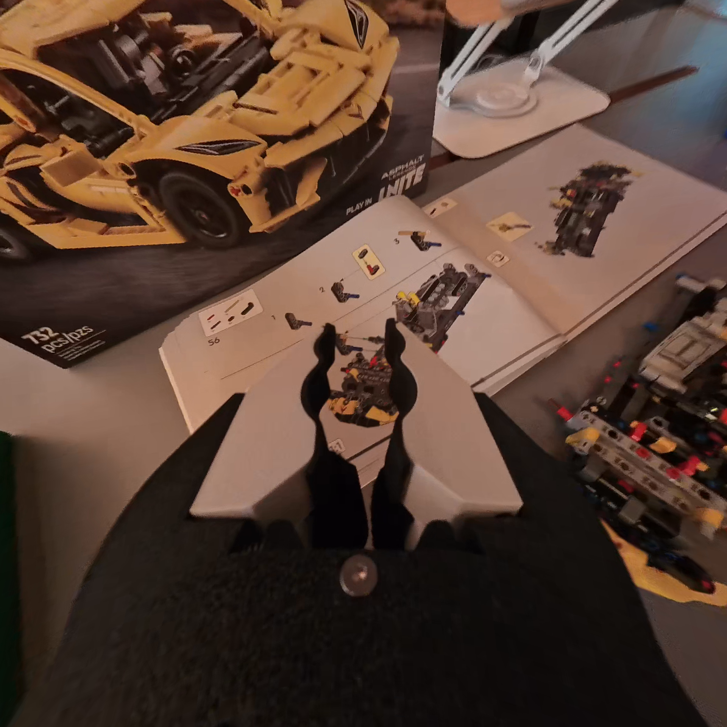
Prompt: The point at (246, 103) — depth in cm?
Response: 19.3cm, roughly.

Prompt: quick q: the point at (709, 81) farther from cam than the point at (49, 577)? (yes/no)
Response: yes

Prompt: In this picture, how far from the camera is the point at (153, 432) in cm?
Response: I'd estimate 23.0cm.

